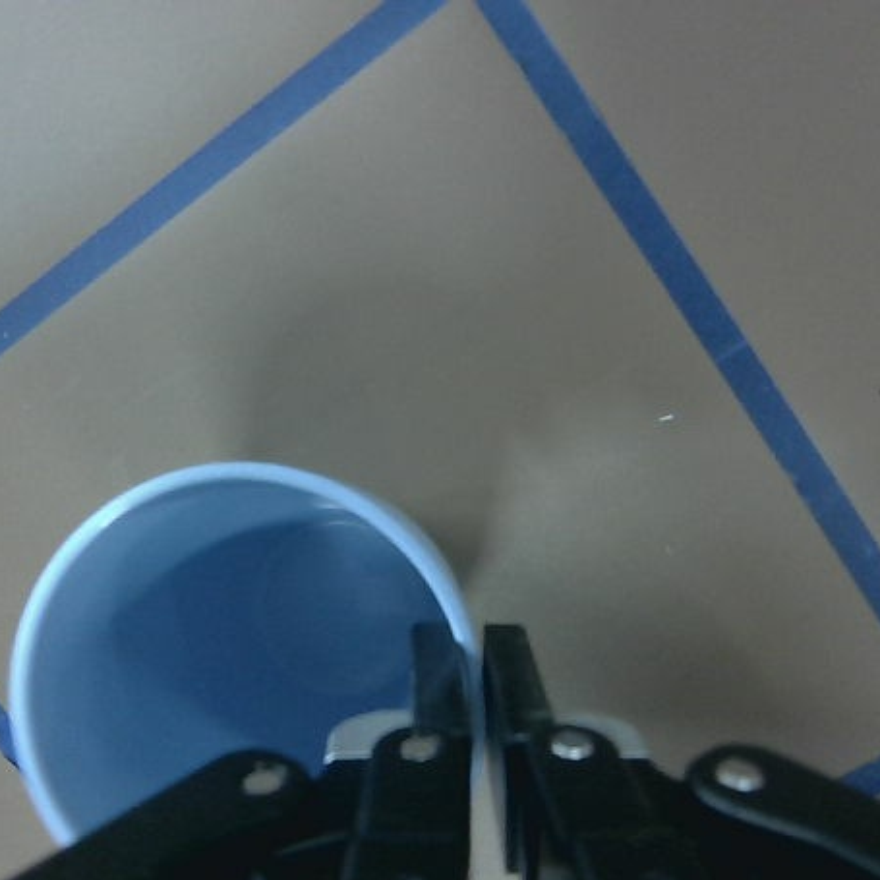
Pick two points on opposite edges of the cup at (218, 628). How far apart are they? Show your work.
Actual size ≈ 8.8 cm
Edge pixels: (11, 690), (443, 562)
Size in the image = √((443 − 11)² + (690 − 562)²) = 451 px
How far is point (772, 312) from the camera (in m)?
0.228
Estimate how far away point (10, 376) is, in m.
0.257
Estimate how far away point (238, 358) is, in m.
0.248
